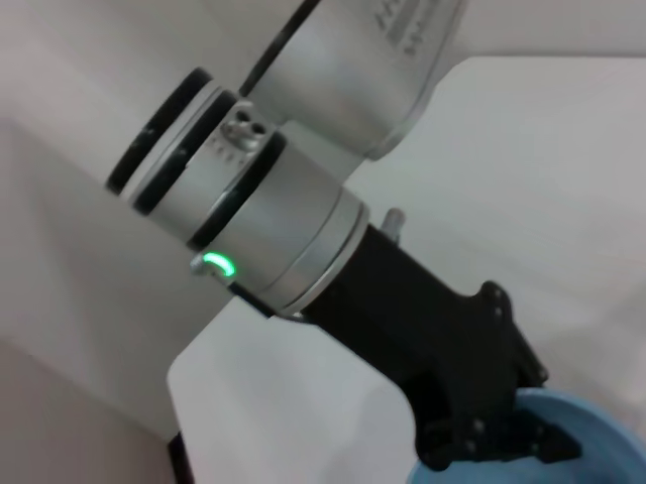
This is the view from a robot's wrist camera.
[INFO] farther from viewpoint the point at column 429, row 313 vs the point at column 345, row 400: the point at column 345, row 400
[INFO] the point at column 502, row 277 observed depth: 504 mm
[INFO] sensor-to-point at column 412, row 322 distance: 256 mm
